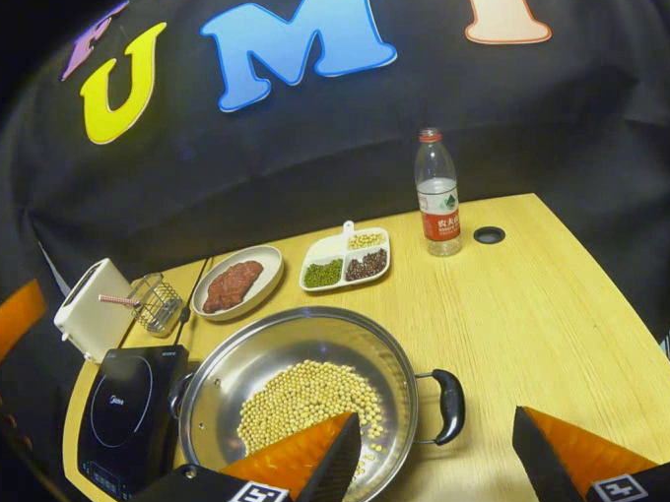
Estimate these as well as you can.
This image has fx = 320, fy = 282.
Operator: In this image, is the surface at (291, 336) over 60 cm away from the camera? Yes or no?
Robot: No
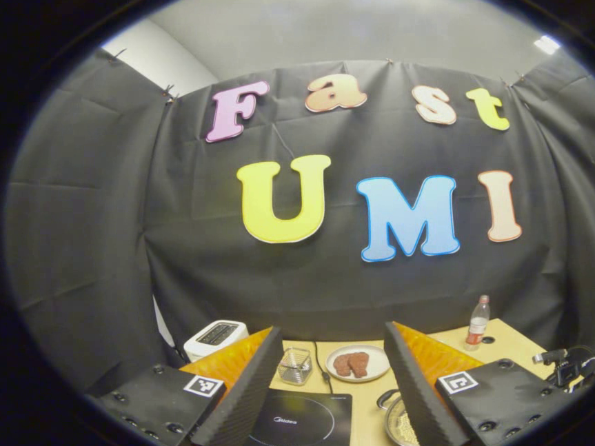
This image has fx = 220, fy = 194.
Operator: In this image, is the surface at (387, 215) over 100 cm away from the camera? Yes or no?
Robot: No
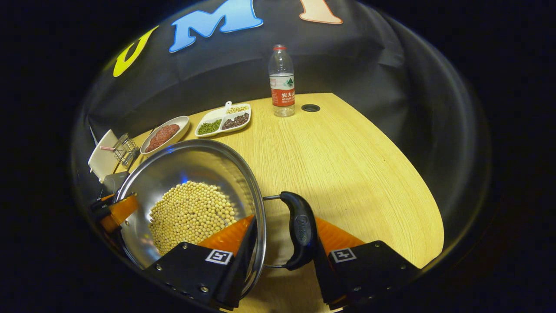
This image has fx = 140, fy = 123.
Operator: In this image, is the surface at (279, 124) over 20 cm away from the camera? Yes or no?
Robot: Yes
